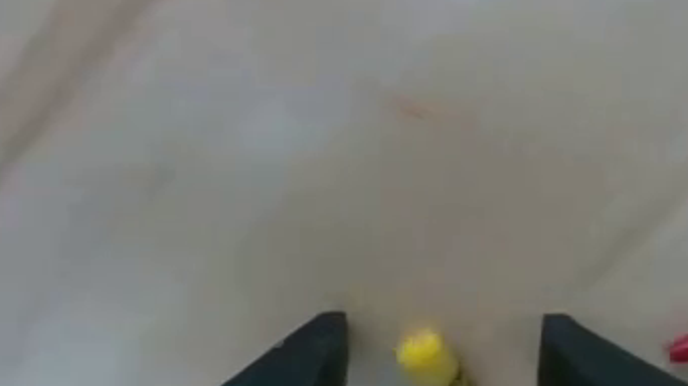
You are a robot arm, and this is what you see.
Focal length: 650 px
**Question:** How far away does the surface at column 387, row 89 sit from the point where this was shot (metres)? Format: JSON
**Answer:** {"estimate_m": 0.102}

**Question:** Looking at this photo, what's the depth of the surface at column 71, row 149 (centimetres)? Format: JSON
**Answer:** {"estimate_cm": 10.9}

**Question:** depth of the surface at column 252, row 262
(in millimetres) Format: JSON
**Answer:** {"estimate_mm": 109}

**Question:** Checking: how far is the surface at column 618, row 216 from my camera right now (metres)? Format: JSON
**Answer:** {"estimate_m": 0.101}

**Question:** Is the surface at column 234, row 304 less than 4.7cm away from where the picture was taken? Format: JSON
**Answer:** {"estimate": false}

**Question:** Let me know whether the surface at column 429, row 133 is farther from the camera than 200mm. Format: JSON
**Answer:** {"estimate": false}

